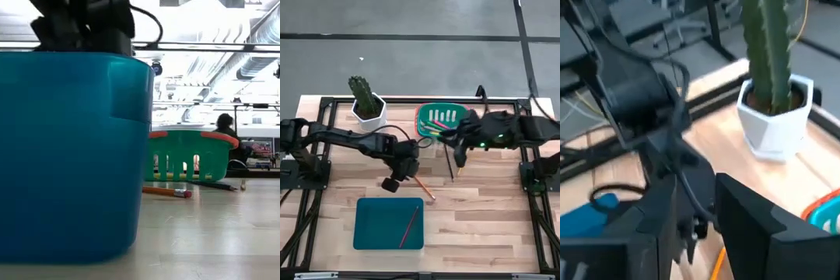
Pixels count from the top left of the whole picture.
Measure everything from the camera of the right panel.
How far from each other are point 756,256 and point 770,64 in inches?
15.74

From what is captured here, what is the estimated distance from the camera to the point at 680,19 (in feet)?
10.907

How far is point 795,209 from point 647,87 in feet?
1.180

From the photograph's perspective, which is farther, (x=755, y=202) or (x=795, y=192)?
(x=795, y=192)

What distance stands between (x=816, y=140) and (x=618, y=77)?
0.464 metres

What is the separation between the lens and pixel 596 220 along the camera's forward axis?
517 mm

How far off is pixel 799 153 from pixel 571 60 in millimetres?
824

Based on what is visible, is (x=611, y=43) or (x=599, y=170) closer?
(x=611, y=43)

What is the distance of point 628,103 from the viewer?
268mm

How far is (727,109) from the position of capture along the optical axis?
0.715 m

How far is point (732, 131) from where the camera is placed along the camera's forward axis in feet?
2.133

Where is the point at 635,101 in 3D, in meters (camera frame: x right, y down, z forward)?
(-0.071, -0.042, 0.270)

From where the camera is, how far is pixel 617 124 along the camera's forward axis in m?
0.278

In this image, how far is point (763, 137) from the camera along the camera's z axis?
0.505 metres

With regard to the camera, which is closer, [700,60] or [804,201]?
[804,201]

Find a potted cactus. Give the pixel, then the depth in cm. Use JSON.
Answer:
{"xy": [771, 63], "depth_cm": 42.2}

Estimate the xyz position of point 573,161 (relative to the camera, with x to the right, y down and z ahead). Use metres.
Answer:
(-0.350, 0.059, 0.662)

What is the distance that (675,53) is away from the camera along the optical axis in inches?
120.91
